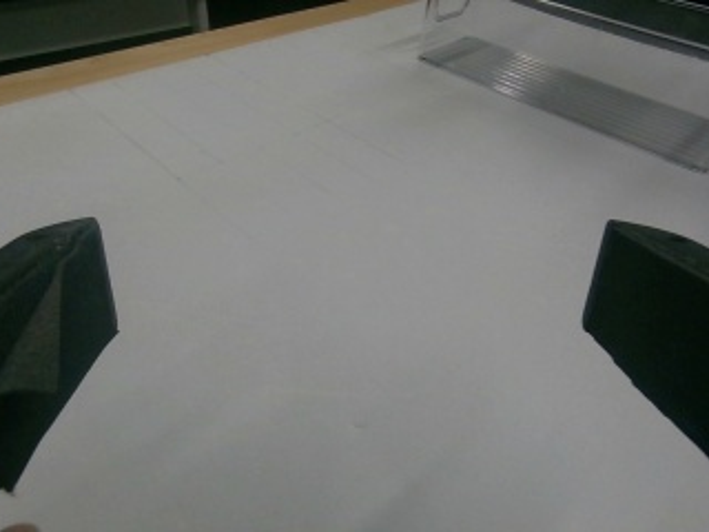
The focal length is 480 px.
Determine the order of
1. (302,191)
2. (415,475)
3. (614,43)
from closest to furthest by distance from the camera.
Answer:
1. (415,475)
2. (302,191)
3. (614,43)

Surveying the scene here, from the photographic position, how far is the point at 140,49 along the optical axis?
456mm

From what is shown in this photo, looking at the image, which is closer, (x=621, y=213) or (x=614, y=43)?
(x=621, y=213)

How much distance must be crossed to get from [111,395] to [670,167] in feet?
1.239

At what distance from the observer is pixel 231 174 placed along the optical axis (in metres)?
0.288

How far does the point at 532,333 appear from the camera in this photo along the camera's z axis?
222 mm

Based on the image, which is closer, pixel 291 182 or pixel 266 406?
pixel 266 406

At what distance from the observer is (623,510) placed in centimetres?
16.7

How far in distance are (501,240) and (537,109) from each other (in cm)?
18.5

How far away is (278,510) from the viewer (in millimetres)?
154

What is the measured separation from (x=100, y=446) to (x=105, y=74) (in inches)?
14.51

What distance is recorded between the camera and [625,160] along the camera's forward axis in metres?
0.350

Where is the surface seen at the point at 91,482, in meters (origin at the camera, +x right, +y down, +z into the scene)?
(-0.087, 0.071, 0.153)

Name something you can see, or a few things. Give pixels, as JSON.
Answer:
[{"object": "clear tray", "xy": [612, 89]}]

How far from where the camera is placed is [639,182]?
33.0cm

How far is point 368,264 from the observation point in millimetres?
244

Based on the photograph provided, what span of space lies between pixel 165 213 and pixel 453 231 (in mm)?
158

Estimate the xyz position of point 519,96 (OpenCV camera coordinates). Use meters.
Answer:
(0.137, -0.141, 0.408)
